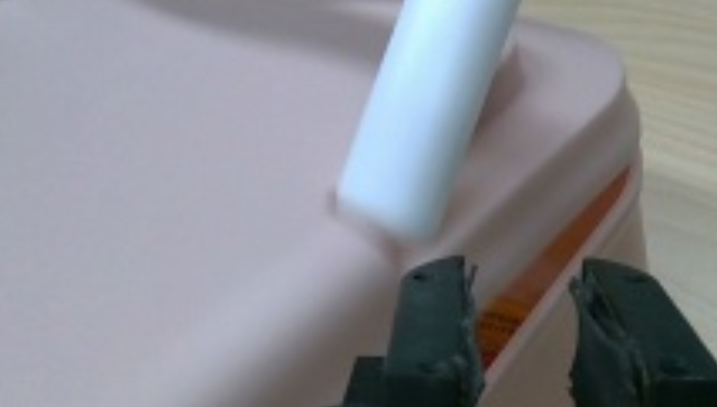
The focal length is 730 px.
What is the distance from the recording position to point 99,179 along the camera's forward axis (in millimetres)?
176

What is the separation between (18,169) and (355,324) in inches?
4.07

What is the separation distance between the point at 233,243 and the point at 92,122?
7.6 centimetres

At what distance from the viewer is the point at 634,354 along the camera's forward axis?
73 millimetres

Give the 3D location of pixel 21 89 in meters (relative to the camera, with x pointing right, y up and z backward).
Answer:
(-0.091, 0.031, -0.218)

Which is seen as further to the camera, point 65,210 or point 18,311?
point 65,210

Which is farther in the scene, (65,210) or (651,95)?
(651,95)

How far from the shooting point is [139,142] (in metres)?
0.185

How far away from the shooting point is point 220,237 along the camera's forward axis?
14.4 centimetres

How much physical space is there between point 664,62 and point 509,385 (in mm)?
259

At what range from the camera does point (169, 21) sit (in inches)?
9.17

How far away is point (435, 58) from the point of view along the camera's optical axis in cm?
11.1

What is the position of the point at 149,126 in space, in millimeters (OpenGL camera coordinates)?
(-50, 18, -189)

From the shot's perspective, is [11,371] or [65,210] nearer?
[11,371]

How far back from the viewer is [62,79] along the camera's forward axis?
21.8 cm

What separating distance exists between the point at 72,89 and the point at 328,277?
4.72 inches

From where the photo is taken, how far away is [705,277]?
0.899ft

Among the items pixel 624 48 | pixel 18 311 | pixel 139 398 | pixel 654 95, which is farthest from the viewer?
pixel 624 48

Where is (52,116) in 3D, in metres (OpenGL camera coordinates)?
(-0.078, 0.022, -0.204)

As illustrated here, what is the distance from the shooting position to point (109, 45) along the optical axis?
22.8cm

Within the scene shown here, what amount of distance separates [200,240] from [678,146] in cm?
25.0

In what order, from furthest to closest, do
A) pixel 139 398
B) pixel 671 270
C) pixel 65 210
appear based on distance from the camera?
pixel 671 270
pixel 65 210
pixel 139 398

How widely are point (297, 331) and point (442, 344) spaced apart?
0.149 ft
